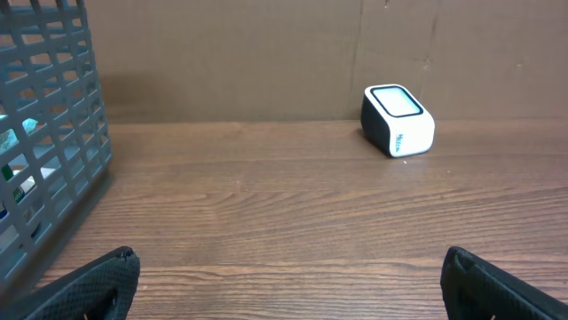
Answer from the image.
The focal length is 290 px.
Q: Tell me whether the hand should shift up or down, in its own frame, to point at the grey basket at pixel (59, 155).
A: down
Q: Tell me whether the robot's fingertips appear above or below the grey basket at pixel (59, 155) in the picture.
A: below
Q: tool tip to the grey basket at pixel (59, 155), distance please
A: 30 centimeters
